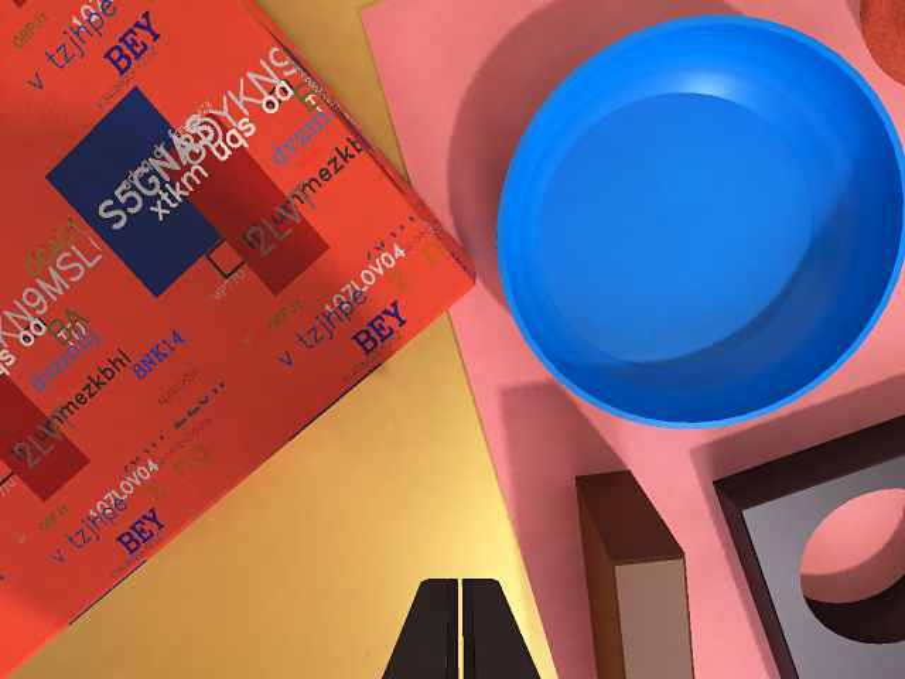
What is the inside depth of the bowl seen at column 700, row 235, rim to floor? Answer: 18 mm
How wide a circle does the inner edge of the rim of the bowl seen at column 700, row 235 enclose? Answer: 90 mm
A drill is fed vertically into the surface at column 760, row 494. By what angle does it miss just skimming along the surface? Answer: 1°
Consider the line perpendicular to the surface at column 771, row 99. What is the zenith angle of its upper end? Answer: 40°
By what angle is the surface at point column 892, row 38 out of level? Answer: 90°
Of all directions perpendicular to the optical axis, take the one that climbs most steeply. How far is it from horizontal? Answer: 11°
